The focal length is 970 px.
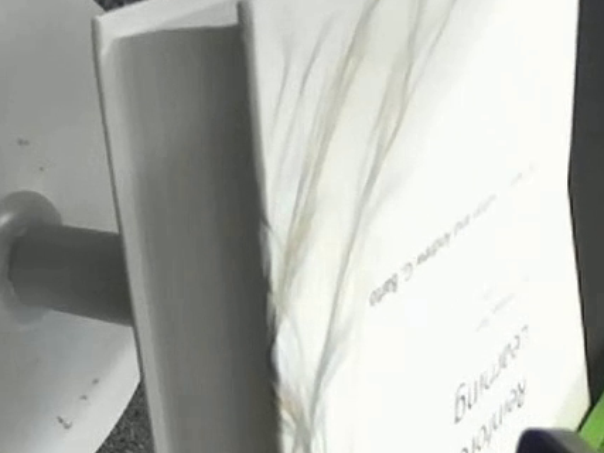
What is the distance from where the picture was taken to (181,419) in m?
0.226

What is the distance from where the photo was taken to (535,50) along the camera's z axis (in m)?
0.310

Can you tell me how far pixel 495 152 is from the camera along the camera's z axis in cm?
29.3

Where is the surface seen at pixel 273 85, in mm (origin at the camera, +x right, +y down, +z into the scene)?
(-6, -26, 187)

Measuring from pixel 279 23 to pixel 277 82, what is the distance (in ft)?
0.034

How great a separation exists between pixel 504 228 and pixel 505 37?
5.6 cm

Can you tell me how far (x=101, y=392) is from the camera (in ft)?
4.342

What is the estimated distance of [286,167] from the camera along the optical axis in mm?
194

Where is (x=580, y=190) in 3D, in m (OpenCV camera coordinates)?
(0.125, -0.015, 0.507)

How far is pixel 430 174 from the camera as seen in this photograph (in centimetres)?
25.6

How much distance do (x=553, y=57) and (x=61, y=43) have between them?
951mm

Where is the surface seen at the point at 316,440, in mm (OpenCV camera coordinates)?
(3, 48, 221)

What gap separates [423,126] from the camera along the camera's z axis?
24.8cm

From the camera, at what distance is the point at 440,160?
0.260m

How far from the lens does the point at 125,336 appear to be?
1.350 metres

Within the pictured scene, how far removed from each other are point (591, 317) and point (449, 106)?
1.095 feet
